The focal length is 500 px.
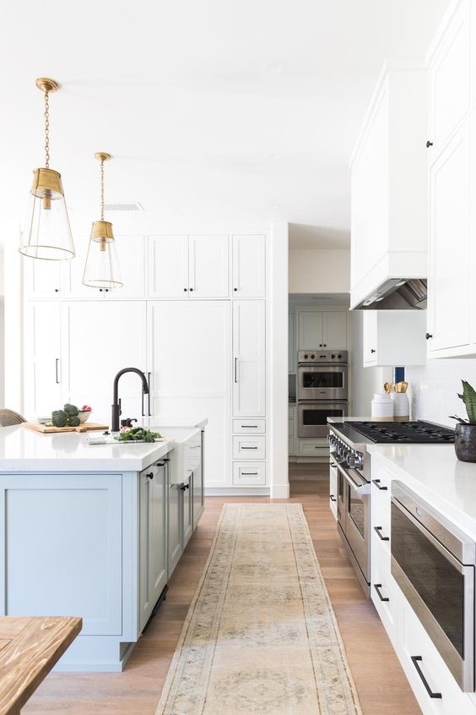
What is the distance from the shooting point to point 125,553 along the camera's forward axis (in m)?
2.01

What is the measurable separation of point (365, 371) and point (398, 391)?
2174 mm

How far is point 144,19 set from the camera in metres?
2.14

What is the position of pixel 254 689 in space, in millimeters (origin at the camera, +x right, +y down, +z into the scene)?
(63, 1265, 1926)

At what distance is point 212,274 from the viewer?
5125 mm

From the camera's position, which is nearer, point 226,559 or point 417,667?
point 417,667

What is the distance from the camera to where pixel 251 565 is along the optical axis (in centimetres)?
321

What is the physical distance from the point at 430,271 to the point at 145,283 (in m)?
3.38

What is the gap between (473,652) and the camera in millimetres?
1177

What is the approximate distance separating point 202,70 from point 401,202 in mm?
1191

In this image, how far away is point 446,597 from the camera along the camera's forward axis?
134cm

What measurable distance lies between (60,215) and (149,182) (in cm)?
176

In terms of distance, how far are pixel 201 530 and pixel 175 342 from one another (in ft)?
6.34

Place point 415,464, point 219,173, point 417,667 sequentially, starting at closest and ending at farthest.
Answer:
1. point 417,667
2. point 415,464
3. point 219,173

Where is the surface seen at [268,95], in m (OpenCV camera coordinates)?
(0.17, -1.44, 2.77)

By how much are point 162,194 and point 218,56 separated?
6.56 feet

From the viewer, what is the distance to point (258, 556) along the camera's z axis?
338 centimetres

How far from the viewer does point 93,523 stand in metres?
2.03

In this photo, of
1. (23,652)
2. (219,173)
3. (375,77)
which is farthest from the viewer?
(219,173)

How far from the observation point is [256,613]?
101 inches

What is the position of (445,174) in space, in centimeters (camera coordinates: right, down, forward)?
(86, -76, 210)

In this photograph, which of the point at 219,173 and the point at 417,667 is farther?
the point at 219,173

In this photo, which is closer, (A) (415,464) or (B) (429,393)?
(A) (415,464)
